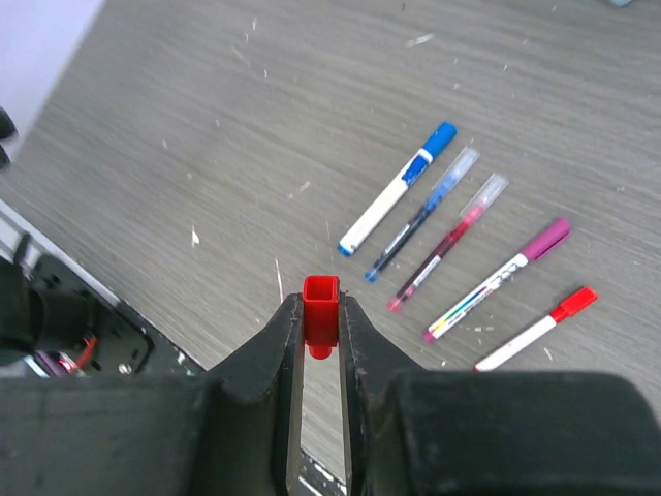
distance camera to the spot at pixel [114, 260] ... 448 millimeters
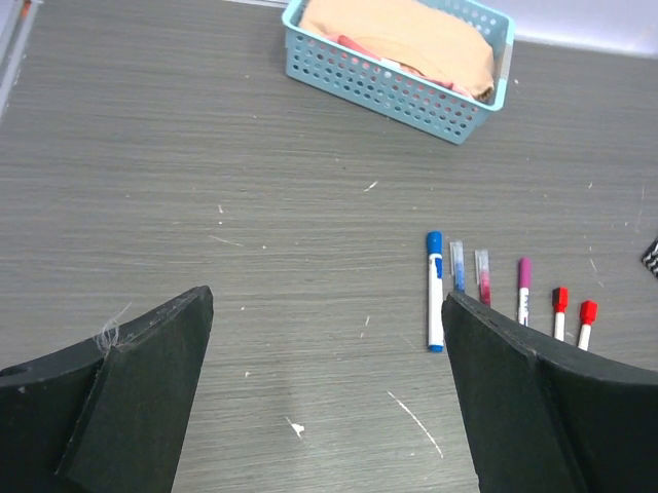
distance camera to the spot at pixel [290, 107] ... 540 millimeters
